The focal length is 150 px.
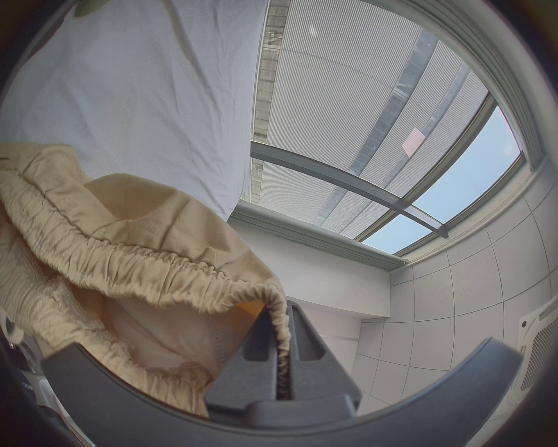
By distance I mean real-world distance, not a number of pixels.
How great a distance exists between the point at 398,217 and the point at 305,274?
1360mm

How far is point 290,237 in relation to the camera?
81.21 inches

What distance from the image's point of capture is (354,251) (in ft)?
6.49

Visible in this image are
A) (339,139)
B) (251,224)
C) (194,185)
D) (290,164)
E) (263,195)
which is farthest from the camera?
(251,224)

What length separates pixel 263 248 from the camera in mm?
2015

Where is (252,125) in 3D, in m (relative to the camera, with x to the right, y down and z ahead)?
(-0.229, -0.860, 1.168)

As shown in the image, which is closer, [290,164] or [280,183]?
[290,164]

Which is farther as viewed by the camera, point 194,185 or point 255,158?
point 255,158

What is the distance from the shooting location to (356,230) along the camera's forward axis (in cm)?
184.3

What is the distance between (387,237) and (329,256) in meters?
0.88

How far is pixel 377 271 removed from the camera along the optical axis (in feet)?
7.14

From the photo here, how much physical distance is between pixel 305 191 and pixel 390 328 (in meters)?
2.42

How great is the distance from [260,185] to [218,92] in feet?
3.74

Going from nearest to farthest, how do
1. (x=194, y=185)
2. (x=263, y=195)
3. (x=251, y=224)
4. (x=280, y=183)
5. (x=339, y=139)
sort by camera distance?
(x=194, y=185) < (x=339, y=139) < (x=280, y=183) < (x=263, y=195) < (x=251, y=224)

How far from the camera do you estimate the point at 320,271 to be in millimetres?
2010

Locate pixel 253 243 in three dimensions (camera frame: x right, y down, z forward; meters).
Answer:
(-0.338, 0.270, 2.018)

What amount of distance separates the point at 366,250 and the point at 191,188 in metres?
2.12

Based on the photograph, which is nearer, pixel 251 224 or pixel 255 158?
pixel 255 158

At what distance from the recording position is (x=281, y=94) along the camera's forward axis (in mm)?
898

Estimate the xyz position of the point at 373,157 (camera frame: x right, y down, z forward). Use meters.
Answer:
(0.821, -0.573, 1.102)

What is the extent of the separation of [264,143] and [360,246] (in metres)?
1.71

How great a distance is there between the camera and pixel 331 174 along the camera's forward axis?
127.9 centimetres

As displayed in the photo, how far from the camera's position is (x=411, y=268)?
5.830 ft
